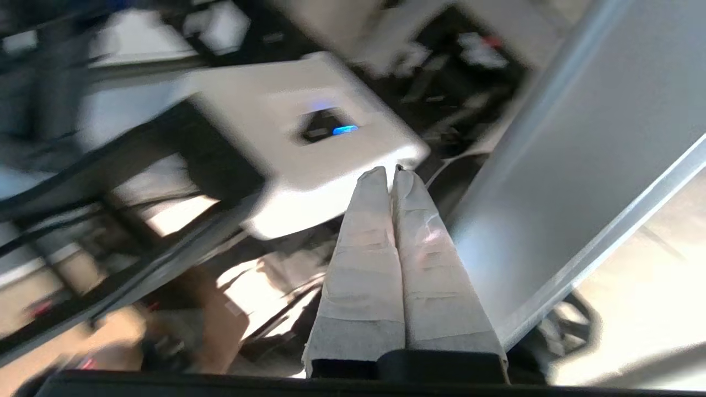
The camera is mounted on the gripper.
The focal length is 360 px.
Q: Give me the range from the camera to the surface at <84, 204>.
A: 24.1 centimetres.
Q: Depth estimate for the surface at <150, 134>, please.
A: 24.4 centimetres.
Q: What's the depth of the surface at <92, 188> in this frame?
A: 24.1 centimetres.
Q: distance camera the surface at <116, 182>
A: 25.0 centimetres.
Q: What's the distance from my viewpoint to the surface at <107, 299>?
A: 20.0 centimetres.
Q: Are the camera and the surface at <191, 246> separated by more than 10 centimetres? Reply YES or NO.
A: YES.
